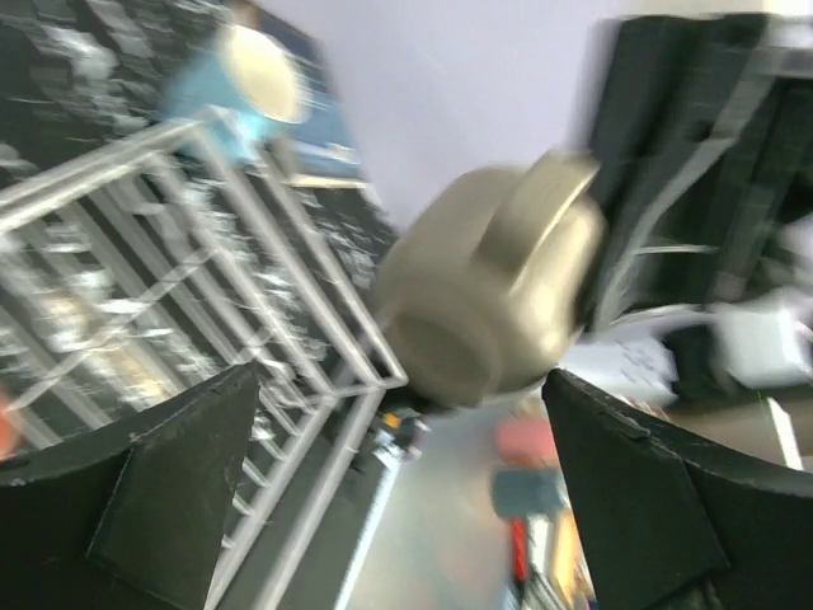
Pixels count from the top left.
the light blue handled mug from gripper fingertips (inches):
14
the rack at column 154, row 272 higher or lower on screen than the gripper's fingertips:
higher
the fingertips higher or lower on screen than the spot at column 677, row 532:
higher
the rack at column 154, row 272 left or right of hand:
left
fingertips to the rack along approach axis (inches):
8
